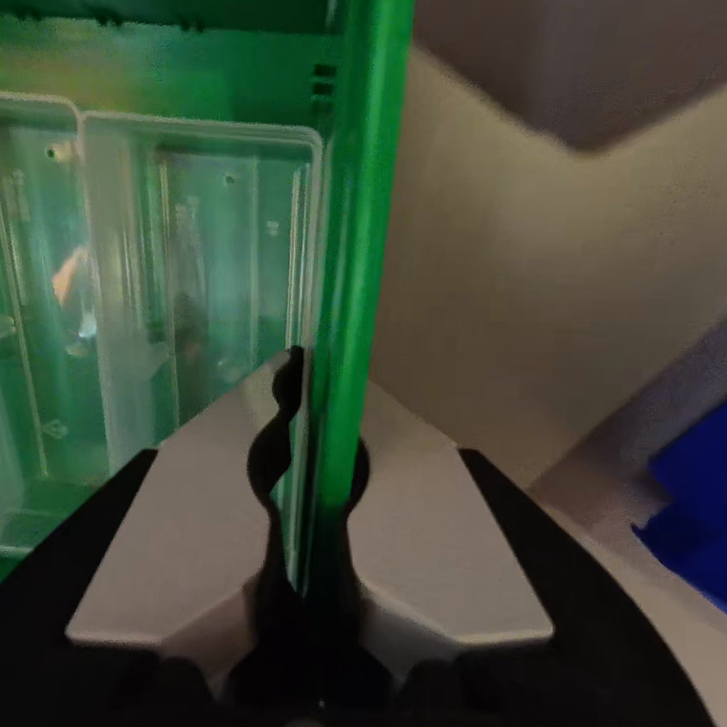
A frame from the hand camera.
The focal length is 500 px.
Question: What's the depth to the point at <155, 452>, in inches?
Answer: approx. 3.5 inches

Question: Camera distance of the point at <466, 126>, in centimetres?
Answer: approx. 16.8 centimetres

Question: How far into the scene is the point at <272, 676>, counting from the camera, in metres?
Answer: approx. 0.101 metres

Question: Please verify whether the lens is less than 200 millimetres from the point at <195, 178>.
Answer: yes

